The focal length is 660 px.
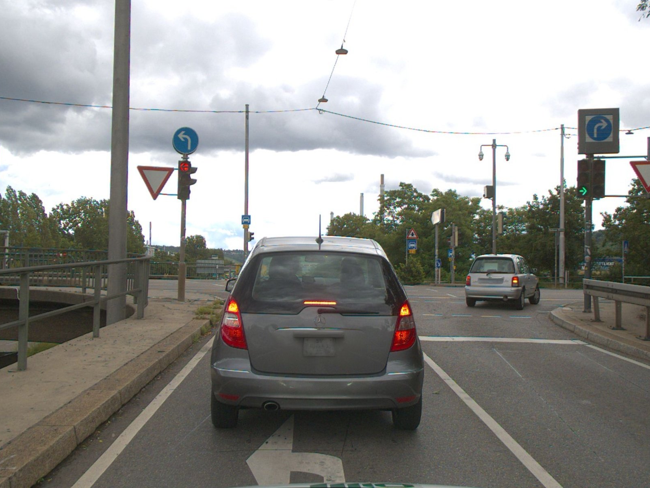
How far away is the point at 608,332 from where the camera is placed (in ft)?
37.3

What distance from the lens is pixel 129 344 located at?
28.2 ft

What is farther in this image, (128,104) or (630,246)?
(630,246)

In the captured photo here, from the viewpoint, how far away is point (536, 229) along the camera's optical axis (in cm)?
5196

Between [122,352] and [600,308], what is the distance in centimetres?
1268

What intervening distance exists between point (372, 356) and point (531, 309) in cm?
1351

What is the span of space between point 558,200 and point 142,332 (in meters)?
45.0

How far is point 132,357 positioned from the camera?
7.57 meters

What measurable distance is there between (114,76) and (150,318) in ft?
13.5

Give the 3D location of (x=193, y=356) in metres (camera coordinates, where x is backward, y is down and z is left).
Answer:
(-8.77, 1.43, 1.75)

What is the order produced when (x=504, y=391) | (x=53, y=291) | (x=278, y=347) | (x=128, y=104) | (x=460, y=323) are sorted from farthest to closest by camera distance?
(x=53, y=291) → (x=460, y=323) → (x=128, y=104) → (x=504, y=391) → (x=278, y=347)

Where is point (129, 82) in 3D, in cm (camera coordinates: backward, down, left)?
(-1164, -272, 347)

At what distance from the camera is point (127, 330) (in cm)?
1002

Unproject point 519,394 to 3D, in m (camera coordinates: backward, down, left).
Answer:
(-6.91, 1.51, -2.05)

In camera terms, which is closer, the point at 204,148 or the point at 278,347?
the point at 278,347

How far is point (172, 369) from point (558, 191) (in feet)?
155

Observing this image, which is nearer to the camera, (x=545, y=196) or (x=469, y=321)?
(x=469, y=321)

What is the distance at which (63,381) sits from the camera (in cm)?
626

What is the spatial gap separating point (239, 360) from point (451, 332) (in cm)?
767

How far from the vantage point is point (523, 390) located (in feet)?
23.5

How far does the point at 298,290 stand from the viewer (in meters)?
5.58

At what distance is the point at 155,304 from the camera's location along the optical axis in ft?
46.4

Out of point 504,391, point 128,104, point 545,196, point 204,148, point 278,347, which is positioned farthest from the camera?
point 545,196
